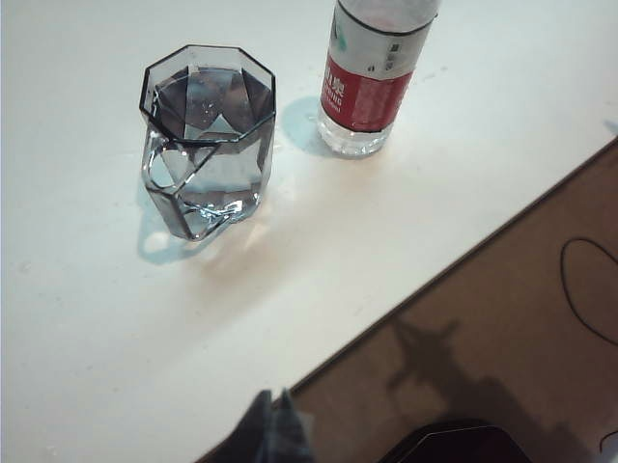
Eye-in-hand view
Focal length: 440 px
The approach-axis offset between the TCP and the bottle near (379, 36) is 0.236 m.
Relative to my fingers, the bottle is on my right.
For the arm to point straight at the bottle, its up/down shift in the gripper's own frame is 0.054 m up.
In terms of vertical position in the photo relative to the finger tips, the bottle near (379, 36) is further up.
